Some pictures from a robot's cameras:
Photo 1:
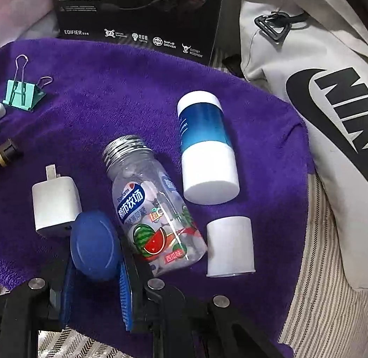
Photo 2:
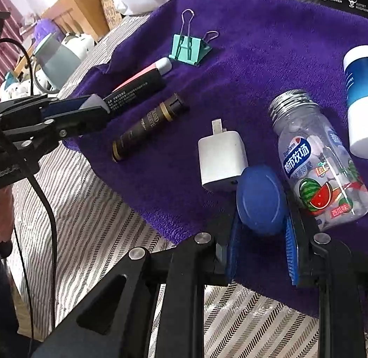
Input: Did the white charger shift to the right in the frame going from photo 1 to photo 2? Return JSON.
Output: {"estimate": "yes"}
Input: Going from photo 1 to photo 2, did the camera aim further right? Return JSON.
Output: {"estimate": "no"}
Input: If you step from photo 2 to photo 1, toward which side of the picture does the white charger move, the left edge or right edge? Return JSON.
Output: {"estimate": "left edge"}
